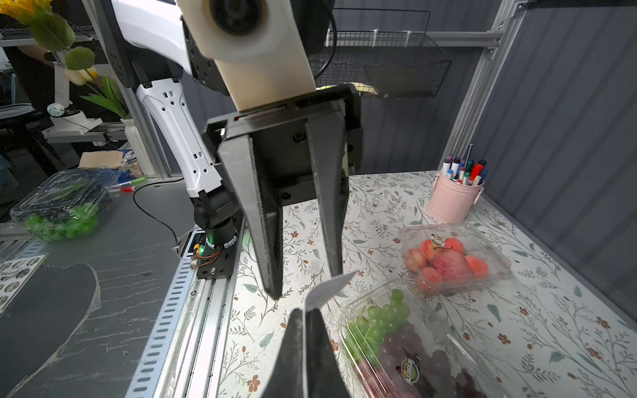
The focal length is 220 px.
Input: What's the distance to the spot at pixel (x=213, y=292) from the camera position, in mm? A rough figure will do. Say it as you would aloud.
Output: four hundred thirty-nine millimetres
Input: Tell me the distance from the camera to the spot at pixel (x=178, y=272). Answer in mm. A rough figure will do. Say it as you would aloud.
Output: four hundred seventy-one millimetres
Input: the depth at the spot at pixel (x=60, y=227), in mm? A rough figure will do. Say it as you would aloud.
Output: five hundred thirteen millimetres
